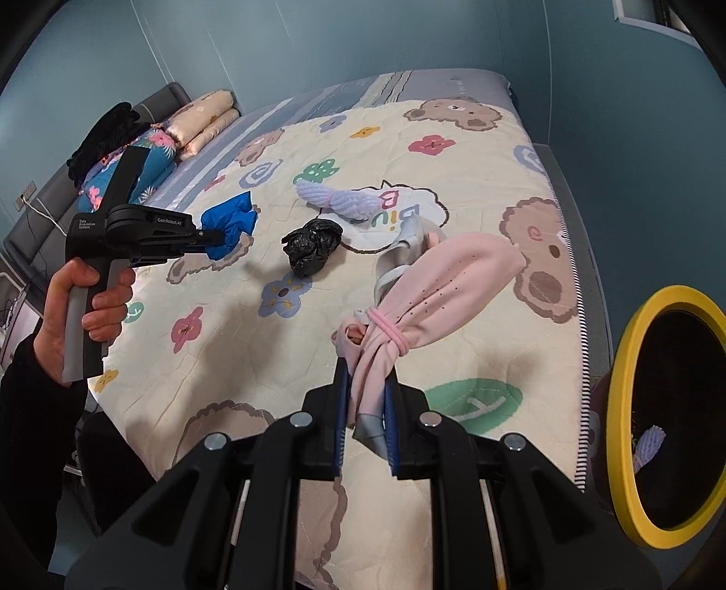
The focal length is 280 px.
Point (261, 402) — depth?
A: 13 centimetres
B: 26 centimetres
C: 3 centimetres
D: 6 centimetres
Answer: B
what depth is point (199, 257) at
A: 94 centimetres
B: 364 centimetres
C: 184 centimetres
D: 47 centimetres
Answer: D
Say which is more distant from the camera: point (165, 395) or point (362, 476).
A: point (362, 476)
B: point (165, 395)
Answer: B
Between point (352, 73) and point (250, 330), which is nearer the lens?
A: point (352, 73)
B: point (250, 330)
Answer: B
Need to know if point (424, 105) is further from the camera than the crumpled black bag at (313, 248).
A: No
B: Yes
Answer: B
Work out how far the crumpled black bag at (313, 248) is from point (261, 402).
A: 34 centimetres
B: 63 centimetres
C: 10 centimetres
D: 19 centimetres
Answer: D
